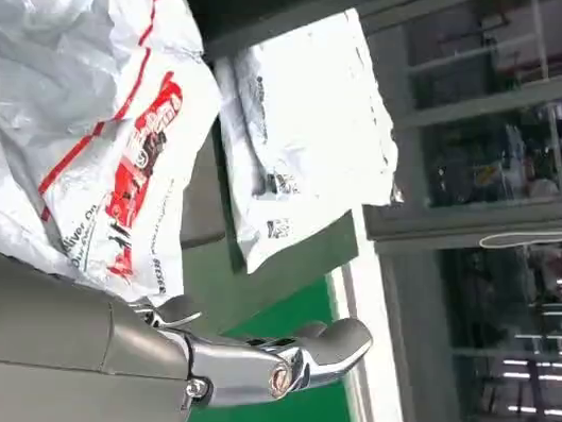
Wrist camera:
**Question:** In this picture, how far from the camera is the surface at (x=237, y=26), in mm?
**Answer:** Approximately 326 mm

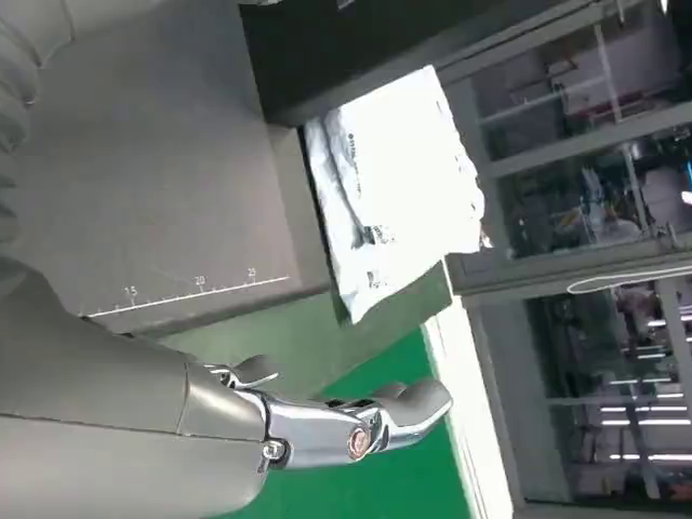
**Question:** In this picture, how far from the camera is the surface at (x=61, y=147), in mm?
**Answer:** Approximately 241 mm

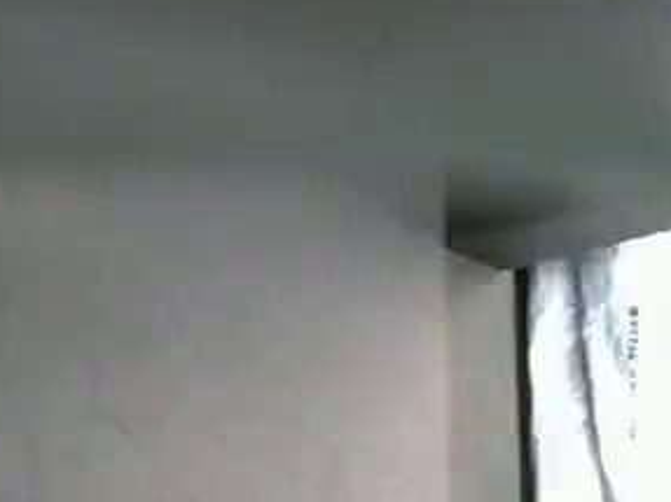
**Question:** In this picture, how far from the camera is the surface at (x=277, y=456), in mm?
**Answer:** Approximately 291 mm

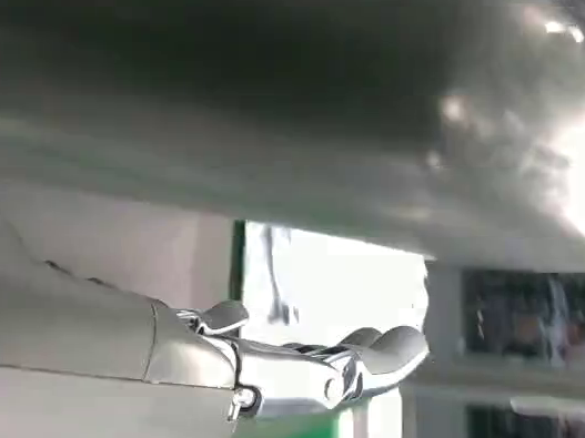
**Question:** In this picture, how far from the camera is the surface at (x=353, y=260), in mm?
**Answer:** Approximately 492 mm

